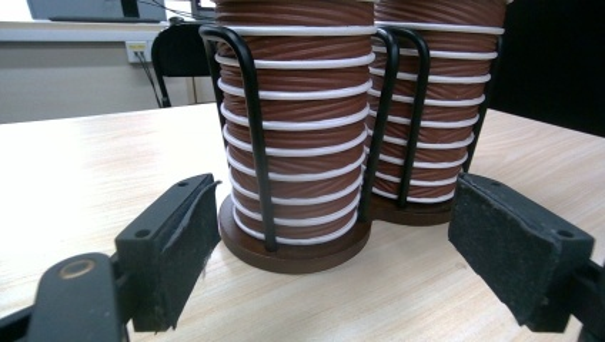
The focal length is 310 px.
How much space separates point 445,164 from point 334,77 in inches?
4.48

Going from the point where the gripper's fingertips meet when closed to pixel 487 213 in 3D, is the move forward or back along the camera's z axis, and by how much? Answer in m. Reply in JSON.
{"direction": "back", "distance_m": 0.030}

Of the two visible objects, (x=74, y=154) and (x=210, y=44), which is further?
(x=74, y=154)

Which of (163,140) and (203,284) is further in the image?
(163,140)

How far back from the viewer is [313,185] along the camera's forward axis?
16.5 cm

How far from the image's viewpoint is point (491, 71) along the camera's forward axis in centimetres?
20.6

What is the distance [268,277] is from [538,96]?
36.61 inches

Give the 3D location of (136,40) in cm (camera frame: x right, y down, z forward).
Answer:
(-67.8, -53.5, 125.9)

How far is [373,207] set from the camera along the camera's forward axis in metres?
0.23

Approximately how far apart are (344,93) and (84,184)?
243mm

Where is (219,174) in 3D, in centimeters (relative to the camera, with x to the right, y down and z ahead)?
(-7.8, 0.4, 29.1)

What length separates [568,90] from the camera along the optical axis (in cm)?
74.7

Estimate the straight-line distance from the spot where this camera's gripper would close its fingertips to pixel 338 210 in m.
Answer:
0.07

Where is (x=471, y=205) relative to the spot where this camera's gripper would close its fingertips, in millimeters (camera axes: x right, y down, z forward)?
(39, 4, -23)

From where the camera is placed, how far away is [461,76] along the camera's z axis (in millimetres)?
186

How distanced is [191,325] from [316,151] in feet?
0.34

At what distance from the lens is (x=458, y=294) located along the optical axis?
0.552ft

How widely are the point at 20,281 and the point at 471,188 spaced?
0.736 feet

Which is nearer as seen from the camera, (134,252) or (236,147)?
(134,252)

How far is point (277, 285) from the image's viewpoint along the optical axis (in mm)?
170

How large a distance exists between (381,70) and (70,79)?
146.7cm

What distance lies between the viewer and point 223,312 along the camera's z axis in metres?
0.15

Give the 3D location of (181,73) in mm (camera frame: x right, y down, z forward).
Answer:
(-393, -321, 1014)

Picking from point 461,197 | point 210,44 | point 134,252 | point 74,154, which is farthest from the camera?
point 74,154

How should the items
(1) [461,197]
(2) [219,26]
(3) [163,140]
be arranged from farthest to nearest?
(3) [163,140] → (2) [219,26] → (1) [461,197]

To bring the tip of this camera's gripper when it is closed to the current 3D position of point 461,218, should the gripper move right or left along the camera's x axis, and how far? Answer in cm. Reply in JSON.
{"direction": "right", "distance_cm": 3.9}

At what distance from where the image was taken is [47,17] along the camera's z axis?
1302 millimetres
